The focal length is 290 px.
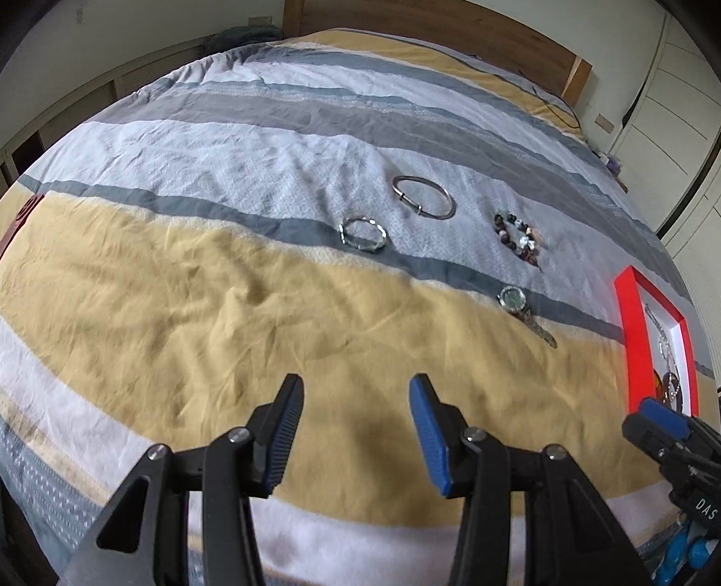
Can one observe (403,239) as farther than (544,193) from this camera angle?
No

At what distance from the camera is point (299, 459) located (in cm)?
12.7

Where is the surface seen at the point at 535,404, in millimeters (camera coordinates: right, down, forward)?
(123, 76, 161)

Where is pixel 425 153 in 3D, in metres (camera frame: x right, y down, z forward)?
(0.084, -0.182, 0.334)

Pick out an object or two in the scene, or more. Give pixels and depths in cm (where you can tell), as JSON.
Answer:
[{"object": "beaded bracelet", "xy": [516, 235]}, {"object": "silver bangle", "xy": [423, 196]}, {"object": "watch", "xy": [523, 309], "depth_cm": 21.3}, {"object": "twisted silver bracelet", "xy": [363, 233]}]

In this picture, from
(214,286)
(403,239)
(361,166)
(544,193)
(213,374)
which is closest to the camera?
(213,374)

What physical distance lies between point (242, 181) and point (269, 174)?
0.028m

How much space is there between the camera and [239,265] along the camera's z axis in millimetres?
189

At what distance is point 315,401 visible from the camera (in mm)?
146

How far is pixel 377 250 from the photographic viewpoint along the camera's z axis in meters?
0.220

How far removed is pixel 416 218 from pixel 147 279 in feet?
0.760

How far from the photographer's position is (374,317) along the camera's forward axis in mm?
184

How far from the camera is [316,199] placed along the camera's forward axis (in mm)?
242

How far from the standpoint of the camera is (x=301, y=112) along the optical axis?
0.374 metres

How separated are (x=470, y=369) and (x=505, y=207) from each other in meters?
0.224

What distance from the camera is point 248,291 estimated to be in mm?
179

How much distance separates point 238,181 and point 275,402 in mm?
230

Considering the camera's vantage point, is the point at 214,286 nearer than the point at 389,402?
No
